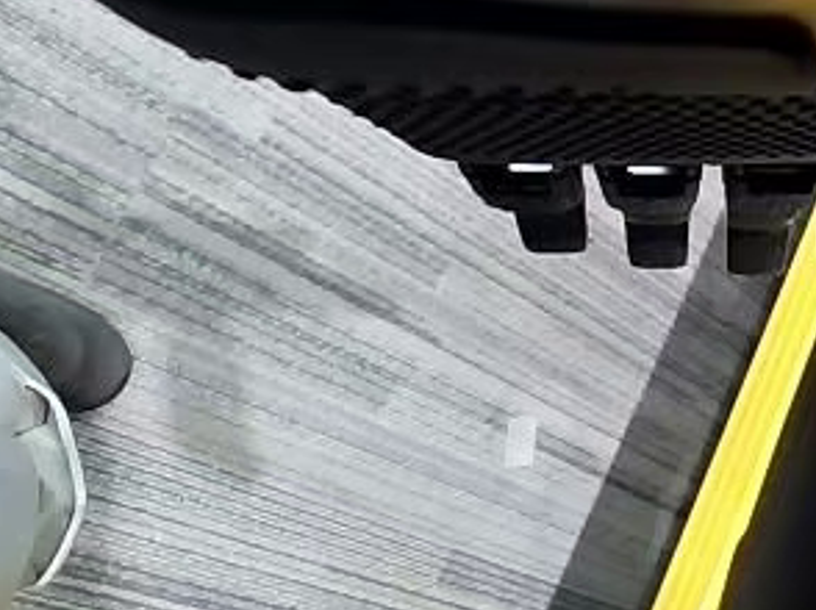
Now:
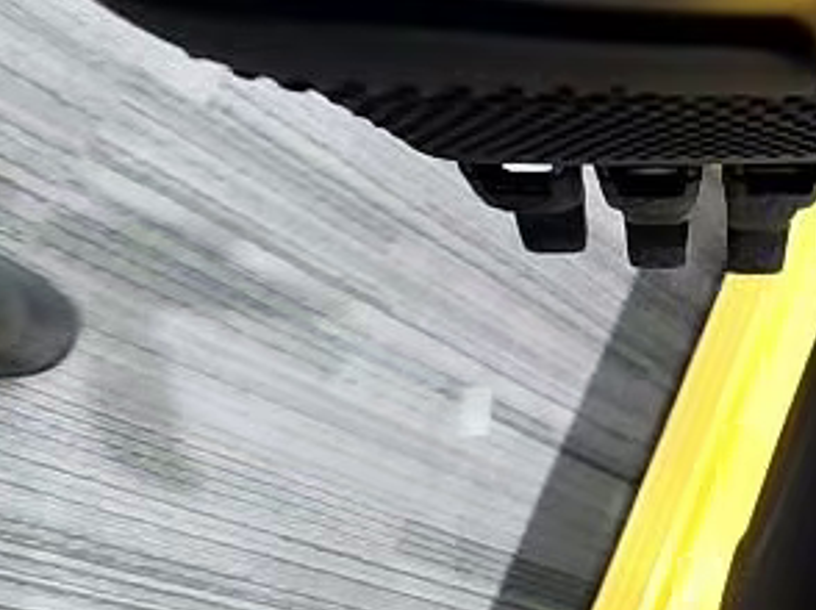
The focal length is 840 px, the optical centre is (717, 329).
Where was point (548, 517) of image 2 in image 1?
[592, 547]
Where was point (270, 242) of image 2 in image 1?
[321, 276]
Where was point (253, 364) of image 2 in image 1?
[302, 396]
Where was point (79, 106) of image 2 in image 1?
[134, 145]
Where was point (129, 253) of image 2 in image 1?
[183, 289]
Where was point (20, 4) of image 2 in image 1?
[78, 45]
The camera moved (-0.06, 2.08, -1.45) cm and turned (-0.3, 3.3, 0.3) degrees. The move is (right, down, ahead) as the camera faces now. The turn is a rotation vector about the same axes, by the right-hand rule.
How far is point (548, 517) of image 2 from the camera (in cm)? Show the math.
Same point in image 1: (592, 547)
Lens distortion: small
Corrected for the turn = (592, 547) rotated by (0.3, -3.3, -0.3) degrees = (543, 545)
Shift in y = 545 − 517 = 28 px
Pixels from centre = 545 − 329 = 216 px
Depth = (focal length × move down − pixels from centre × move ahead) ÷ shift = (840 × 2.08 − 216 × (-1.45)) ÷ 28 = (1747.2 − (-313.2)) ÷ 28 = 2060.4 ÷ 28 = 73.6 cm
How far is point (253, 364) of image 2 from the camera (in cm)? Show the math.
Same point in image 1: (302, 396)
Lens distortion: small
Corrected for the turn = (302, 396) rotated by (0.3, -3.3, -0.3) degrees = (241, 396)
Shift in y = 396 − 364 = 32 px
Pixels from centre = 396 − 329 = 67 px
Depth = (focal length × move down − pixels from centre × move ahead) ÷ shift = (840 × 2.08 − 67 × (-1.45)) ÷ 32 = (1747.2 − (-97.15)) ÷ 32 = 1844.35 ÷ 32 = 57.6 cm
